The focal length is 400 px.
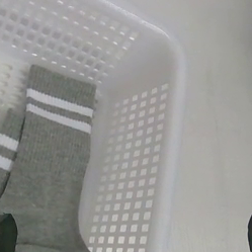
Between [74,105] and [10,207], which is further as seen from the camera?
[74,105]

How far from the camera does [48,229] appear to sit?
361 millimetres

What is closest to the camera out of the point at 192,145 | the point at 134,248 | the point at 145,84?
the point at 134,248

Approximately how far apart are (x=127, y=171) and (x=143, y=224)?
6.2 cm

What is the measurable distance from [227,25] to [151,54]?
0.249 meters

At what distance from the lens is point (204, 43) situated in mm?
566

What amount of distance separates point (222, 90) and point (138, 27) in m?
0.214

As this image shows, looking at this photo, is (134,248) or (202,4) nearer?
(134,248)

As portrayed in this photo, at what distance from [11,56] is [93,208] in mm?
175

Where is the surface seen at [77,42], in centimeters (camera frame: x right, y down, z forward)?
(-4.7, -8.1, 40.3)

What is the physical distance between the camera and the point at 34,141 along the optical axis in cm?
37.7

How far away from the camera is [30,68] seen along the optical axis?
0.414 metres

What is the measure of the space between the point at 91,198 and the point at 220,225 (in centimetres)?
17.9

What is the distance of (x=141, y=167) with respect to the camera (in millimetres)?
361

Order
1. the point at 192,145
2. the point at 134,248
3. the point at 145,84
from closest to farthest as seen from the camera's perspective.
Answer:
1. the point at 134,248
2. the point at 145,84
3. the point at 192,145

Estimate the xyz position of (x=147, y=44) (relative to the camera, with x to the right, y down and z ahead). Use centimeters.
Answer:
(2.1, -7.6, 39.2)

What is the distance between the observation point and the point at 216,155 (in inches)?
20.14

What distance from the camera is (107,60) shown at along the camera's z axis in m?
0.419

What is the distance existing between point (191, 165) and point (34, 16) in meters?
0.247

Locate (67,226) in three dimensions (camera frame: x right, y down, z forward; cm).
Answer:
(-5.7, 9.6, 37.5)

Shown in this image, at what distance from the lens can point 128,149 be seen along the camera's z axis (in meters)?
0.387

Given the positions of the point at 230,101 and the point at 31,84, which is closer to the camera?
the point at 31,84

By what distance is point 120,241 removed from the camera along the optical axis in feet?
1.119
